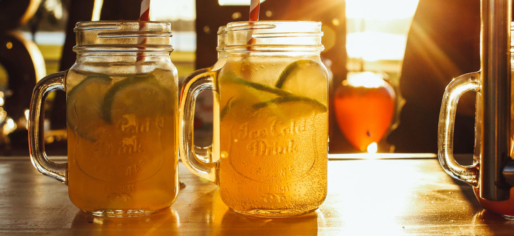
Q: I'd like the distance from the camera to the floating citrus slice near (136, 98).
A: Roughly 51.5 centimetres.
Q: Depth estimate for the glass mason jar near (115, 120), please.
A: It's 51.2 centimetres away.
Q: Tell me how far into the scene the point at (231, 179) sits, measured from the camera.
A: 52.1 centimetres.
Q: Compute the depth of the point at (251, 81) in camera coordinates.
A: Its depth is about 51.3 centimetres.
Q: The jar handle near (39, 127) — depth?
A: 54.3 centimetres.
